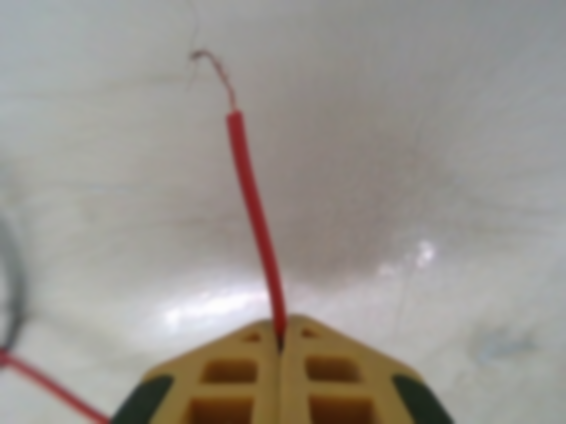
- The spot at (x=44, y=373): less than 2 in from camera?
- Nope
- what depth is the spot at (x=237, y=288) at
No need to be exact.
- It's roughly 5 in from the lens.
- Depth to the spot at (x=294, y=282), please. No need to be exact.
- It's about 5 in away.
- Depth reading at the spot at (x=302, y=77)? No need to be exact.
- Estimated at 4 in.
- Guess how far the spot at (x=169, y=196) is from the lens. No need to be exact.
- Its depth is about 4 in.
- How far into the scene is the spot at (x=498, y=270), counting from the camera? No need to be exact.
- The depth is 4 in.
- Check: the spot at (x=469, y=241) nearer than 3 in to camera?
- Nope
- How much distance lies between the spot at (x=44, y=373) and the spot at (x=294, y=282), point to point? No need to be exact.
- About 4 in, straight-line.
